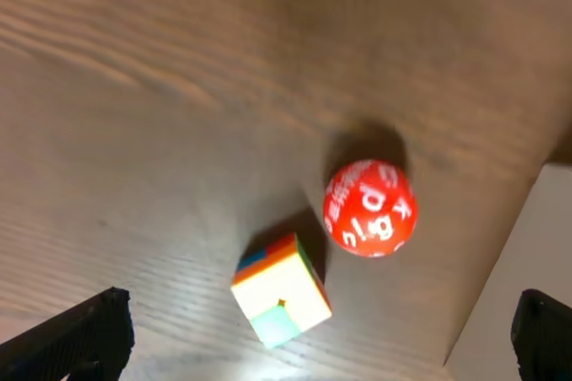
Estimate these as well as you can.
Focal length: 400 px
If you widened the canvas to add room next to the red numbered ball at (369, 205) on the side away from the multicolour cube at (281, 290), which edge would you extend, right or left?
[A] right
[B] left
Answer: A
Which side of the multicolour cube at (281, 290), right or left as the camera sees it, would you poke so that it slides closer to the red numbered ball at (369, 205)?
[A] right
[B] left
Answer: B
